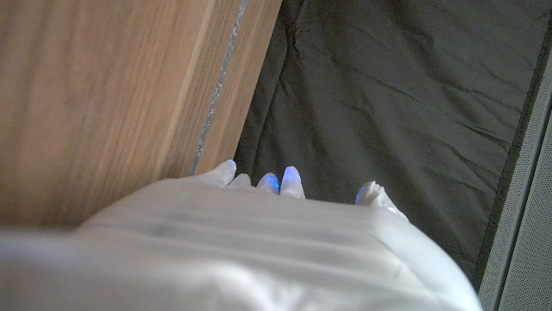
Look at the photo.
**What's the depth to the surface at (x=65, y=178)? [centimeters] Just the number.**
9.7

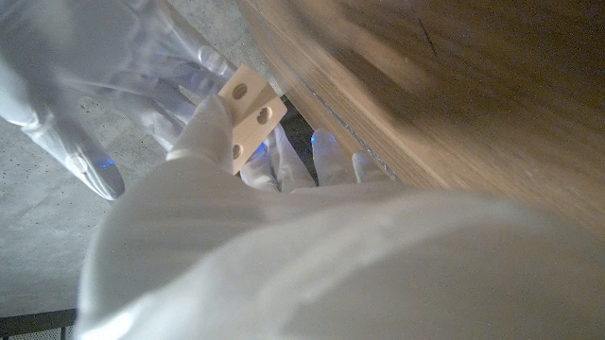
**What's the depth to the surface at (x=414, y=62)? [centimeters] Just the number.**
13.7

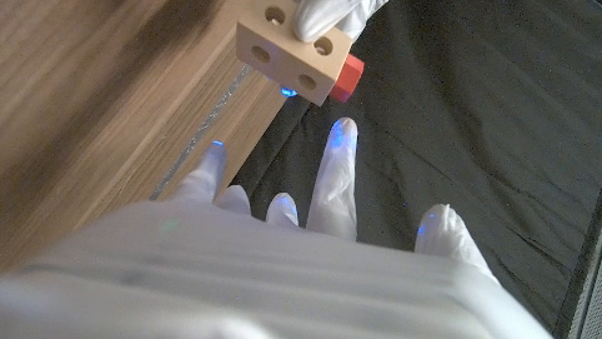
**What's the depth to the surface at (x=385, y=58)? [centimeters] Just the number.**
72.4

